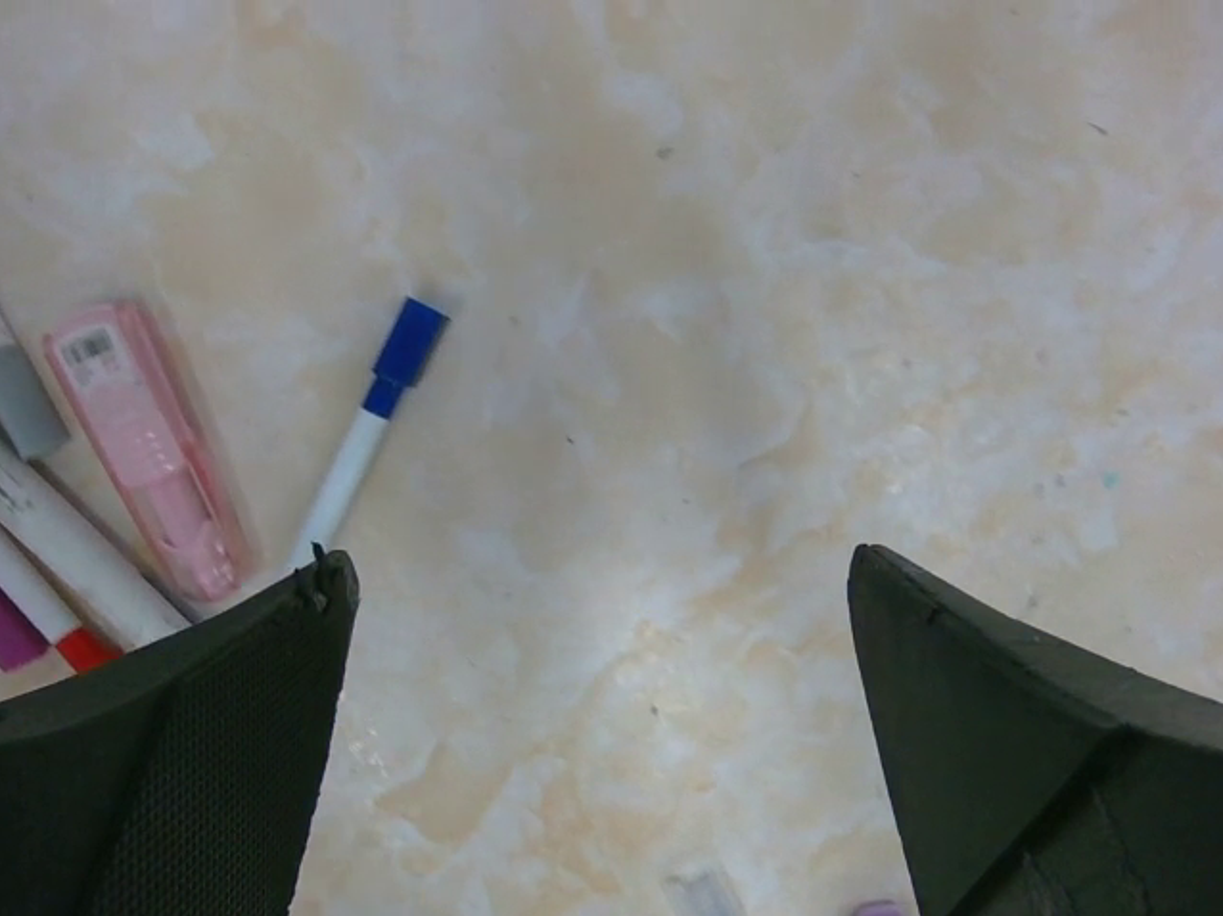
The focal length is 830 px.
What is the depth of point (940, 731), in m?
0.107
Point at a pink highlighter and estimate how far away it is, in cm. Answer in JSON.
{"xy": [106, 355], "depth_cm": 21.8}
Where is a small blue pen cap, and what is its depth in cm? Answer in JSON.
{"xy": [411, 343], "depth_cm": 22.5}
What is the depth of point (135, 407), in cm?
22.0
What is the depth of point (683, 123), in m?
0.235
